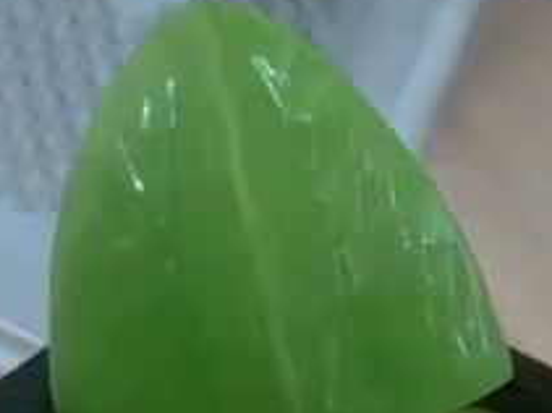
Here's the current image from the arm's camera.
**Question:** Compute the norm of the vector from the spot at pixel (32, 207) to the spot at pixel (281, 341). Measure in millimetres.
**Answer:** 167 mm

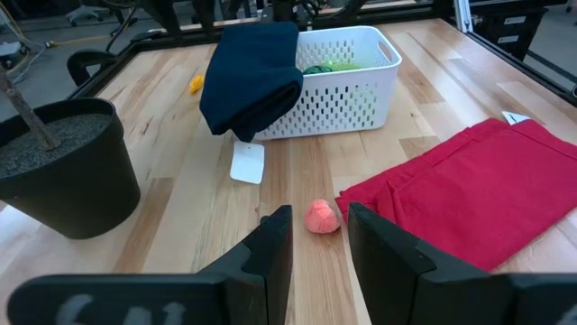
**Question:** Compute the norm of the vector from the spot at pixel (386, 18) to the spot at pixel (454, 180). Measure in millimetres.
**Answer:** 548 mm

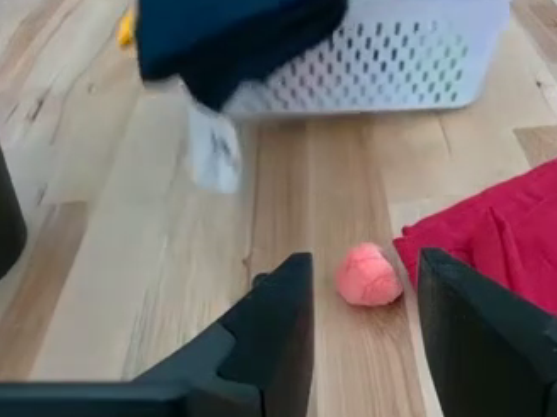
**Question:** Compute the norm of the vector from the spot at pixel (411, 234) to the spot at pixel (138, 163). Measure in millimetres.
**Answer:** 190 mm

